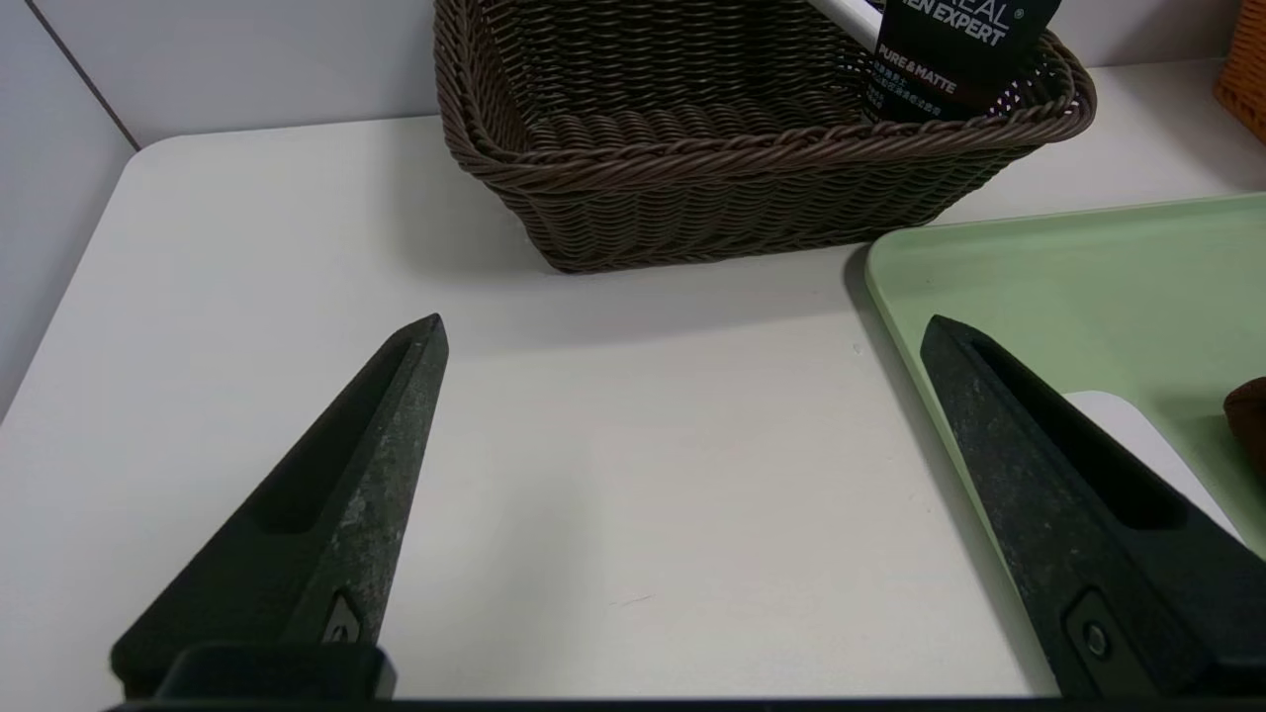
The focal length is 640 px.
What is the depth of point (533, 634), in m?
0.24
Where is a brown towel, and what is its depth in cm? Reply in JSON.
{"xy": [1246, 401], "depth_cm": 27.7}
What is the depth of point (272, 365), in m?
0.31
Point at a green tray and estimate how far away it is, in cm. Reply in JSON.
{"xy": [1114, 293], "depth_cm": 34.1}
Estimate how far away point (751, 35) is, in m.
0.41
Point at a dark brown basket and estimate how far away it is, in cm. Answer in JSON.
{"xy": [653, 125], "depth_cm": 41.1}
